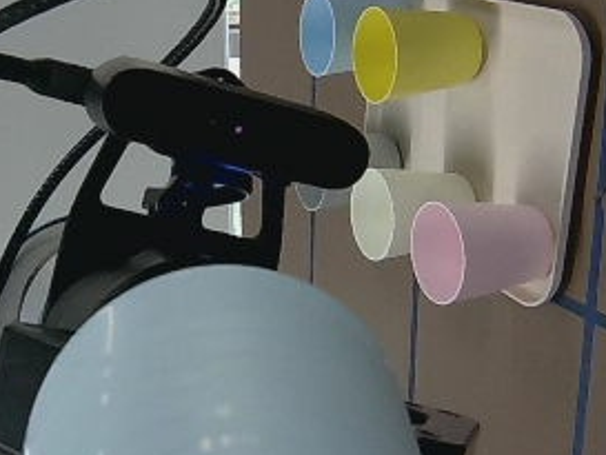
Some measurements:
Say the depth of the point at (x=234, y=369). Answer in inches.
Looks like 5.8 in.
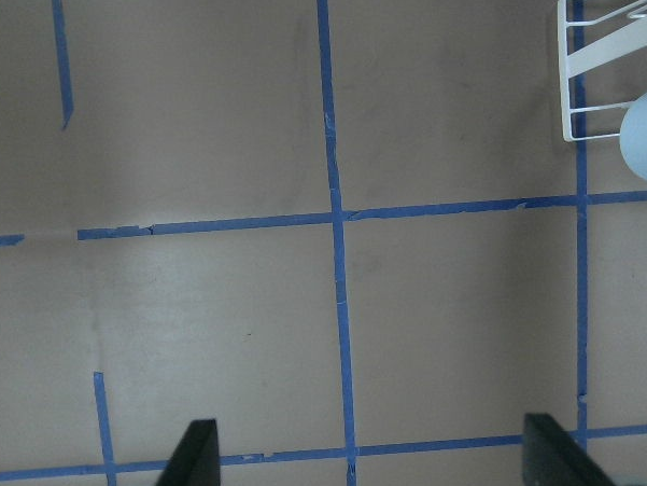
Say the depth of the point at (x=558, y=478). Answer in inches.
Looks like 4.8 in.
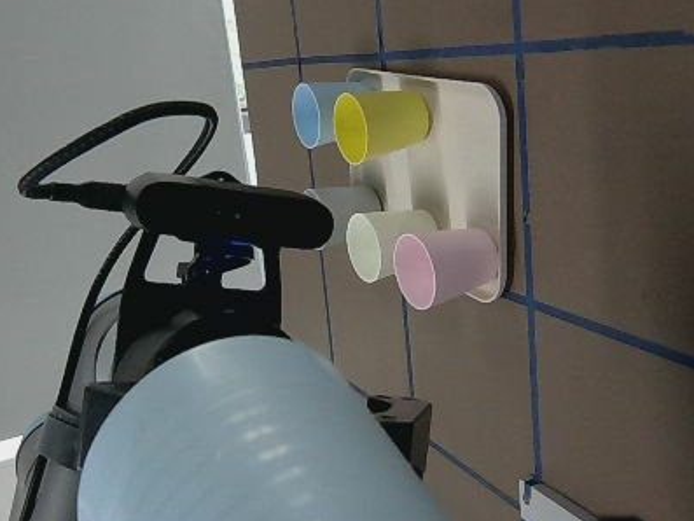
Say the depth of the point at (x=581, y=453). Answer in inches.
Looks like 30.6 in.
